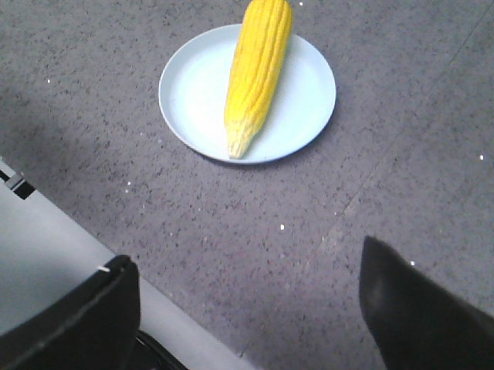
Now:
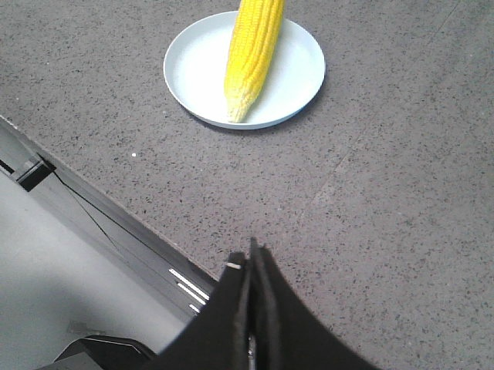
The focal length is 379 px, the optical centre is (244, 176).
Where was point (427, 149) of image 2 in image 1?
[445, 188]
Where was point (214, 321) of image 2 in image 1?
on the gripper
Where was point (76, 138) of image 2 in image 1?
[64, 171]
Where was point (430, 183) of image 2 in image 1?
[447, 229]
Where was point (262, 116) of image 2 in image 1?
[265, 148]
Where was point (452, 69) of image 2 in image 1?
[474, 93]
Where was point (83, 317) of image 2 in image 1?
hidden
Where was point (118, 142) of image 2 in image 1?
[110, 177]
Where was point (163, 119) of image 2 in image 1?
[158, 150]
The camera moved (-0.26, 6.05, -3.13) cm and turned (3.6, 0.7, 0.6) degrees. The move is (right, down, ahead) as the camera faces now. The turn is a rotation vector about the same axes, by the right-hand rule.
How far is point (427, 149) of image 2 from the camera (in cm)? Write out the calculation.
In image 1: (445, 188)
Lens distortion: small
With the camera's turn undone = (445, 188) rotated by (-3.6, -0.7, -0.6) degrees = (440, 210)
Parallax in y = 210 - 149 = 61 px
Pixels from centre = 210 - 176 = 34 px
Depth = (focal length × move down - pixels from centre × move ahead) / parallax = (379 × 6.05 - 34 × (-3.13)) / 61 = (2292.95 - (-106.42)) / 61 = 2399.37 / 61 = 39.3 cm
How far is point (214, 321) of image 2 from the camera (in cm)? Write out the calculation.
In image 1: it moves with the camera, so can't triangulate
Depth by eye ≈ 7.7 cm
